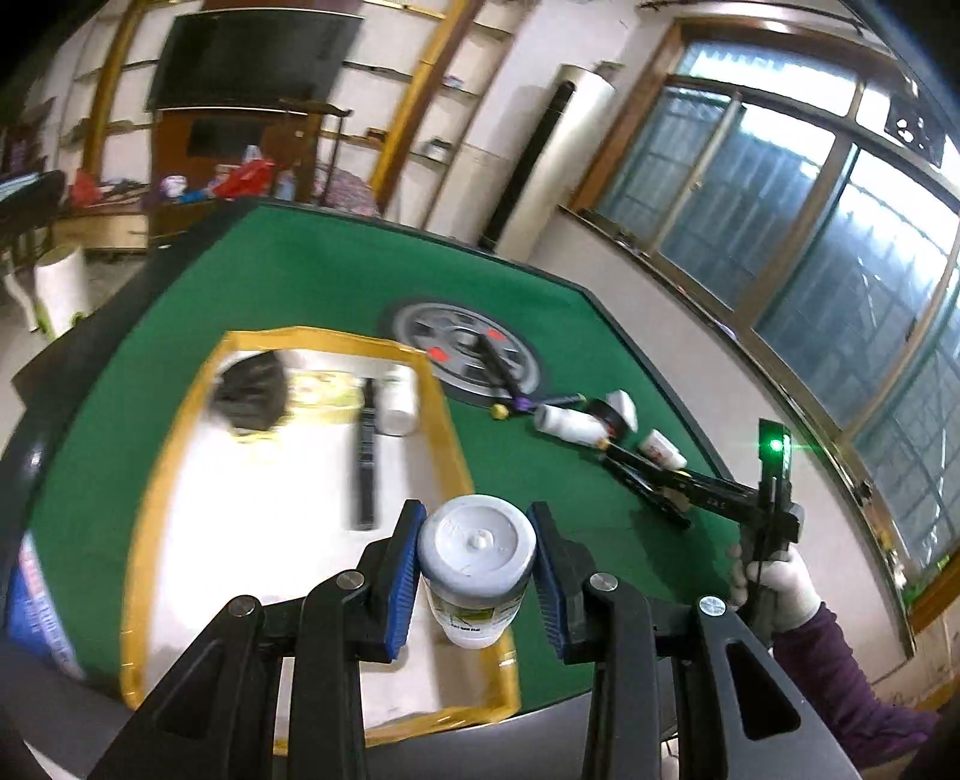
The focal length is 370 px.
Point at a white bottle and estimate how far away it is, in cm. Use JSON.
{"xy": [401, 393], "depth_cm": 29.6}
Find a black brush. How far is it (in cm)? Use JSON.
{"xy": [252, 390], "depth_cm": 22.9}
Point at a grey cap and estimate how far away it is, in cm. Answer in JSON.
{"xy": [477, 567], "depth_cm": 9.3}
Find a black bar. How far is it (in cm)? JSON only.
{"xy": [365, 456], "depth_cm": 25.5}
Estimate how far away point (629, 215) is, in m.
1.77
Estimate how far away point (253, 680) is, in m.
0.05
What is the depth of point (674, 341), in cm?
130.5
